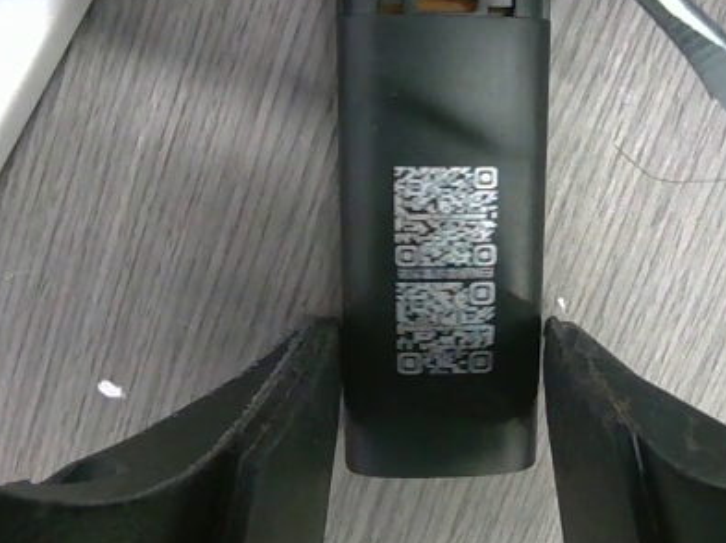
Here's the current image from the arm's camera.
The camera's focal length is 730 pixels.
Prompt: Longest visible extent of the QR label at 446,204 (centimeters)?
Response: around 3.9 cm

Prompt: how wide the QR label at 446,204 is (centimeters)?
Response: About 1.8 cm, judging by the image.

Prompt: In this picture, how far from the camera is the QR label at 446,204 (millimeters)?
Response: Its depth is about 133 mm.

